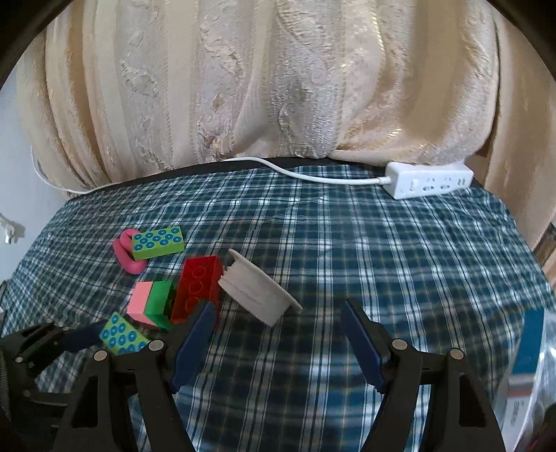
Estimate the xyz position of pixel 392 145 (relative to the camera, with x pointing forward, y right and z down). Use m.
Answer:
(0.257, 0.164, -0.143)

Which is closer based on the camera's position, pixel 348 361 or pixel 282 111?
pixel 348 361

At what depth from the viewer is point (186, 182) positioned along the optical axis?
35.2 centimetres

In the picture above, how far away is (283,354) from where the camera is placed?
0.449ft

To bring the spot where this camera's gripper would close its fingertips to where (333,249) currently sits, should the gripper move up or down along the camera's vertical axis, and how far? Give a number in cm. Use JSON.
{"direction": "up", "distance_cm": 3.1}

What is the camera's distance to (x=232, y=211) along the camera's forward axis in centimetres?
26.6

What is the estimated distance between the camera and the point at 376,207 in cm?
24.7

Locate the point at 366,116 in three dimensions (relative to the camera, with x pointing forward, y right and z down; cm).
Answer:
(28.0, 14.1, -20.6)

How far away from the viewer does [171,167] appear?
16.06 inches

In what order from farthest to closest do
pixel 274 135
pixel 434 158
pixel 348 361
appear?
pixel 274 135 → pixel 434 158 → pixel 348 361

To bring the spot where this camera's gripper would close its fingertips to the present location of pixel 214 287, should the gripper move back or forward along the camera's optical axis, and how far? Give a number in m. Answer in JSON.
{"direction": "forward", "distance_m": 0.034}

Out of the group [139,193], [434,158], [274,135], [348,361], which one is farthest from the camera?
[139,193]

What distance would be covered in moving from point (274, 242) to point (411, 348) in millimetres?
169

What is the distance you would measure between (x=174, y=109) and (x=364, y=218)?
0.37 meters

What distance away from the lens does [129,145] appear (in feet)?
1.14

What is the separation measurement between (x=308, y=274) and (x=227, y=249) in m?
0.09

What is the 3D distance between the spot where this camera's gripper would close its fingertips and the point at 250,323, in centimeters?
4.4

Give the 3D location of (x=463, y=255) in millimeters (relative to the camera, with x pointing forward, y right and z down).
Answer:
(174, 205, 13)

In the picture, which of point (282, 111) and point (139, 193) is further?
point (139, 193)

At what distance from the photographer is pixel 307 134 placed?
282 millimetres

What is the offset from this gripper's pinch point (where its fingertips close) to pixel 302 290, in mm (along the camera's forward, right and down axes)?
(45, 18, 1)

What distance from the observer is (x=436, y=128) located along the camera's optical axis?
0.620 ft

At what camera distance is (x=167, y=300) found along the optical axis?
5.63 inches

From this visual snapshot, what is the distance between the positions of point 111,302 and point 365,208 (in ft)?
1.04

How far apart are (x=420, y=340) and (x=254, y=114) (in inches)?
13.65

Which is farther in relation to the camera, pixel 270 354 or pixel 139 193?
pixel 139 193

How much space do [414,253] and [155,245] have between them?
10.55 inches
